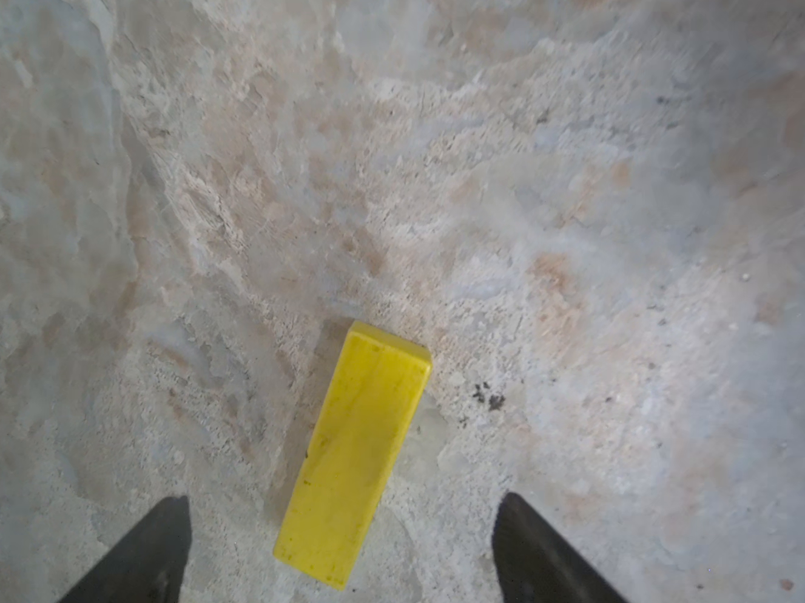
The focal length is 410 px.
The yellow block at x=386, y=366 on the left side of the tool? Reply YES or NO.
NO

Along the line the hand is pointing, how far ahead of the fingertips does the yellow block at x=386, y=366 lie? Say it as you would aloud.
four centimetres

